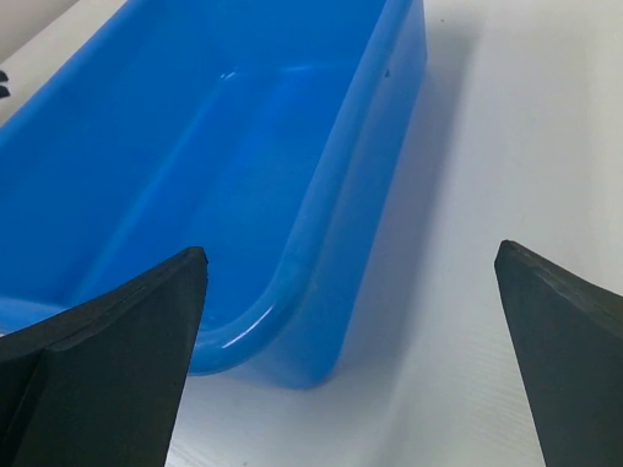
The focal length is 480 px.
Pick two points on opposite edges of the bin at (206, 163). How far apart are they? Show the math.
Actual span ≈ 29.3 cm
Edge pixels: (32, 96), (398, 162)
Apparent span = √((398 − 32)² + (162 − 96)²) = 372 px
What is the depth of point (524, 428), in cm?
24.4
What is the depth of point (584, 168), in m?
0.325
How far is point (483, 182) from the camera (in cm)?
34.3
